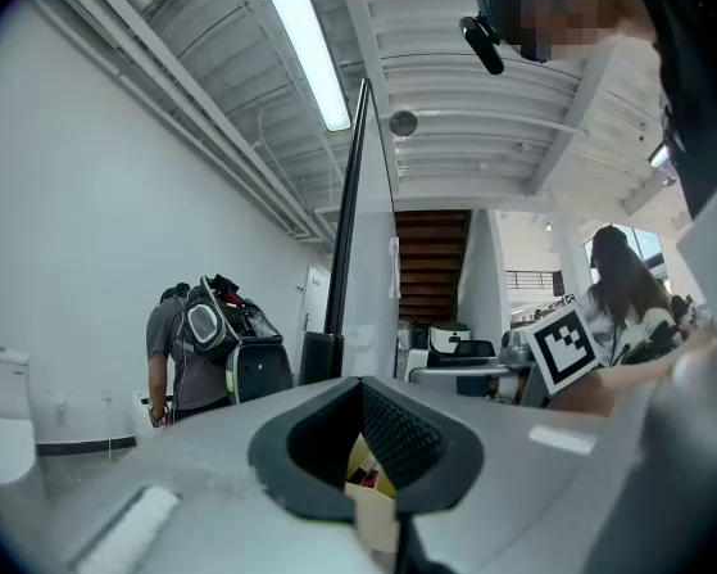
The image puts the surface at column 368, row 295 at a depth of 0.4 m.
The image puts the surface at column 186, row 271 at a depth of 1.5 m.
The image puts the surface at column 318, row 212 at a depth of 2.5 m.
